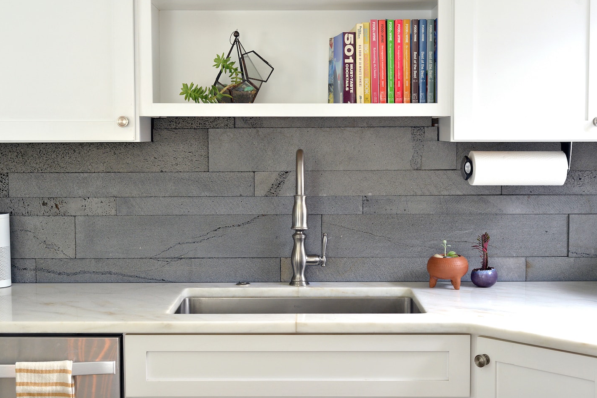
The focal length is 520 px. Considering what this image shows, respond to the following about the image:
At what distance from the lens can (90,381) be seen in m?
1.46

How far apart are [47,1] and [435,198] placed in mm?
1486

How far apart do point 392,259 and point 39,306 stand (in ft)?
4.01

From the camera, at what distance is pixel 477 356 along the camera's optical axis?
144 cm

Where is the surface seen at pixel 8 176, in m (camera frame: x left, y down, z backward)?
(1.09, -0.09, -1.96)

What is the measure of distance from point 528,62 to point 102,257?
164 cm

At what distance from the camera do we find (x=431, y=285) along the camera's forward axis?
1.89 m

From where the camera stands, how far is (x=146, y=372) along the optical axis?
4.81 feet

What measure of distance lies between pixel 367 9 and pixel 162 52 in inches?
30.1

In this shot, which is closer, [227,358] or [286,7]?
[227,358]

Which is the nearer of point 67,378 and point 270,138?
point 67,378

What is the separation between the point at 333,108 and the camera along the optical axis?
1712 millimetres

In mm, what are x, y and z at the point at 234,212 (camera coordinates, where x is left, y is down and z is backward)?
(242, 52, -1979)

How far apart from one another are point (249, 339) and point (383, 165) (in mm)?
858

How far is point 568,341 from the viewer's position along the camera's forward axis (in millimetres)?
1300

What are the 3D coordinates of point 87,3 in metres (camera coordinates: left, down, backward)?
(0.66, -0.62, -1.65)

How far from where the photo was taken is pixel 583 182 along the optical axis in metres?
1.98

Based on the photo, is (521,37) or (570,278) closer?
(521,37)

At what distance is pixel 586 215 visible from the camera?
1988 millimetres

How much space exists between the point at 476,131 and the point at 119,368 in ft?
4.24

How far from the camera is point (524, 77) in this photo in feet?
5.47
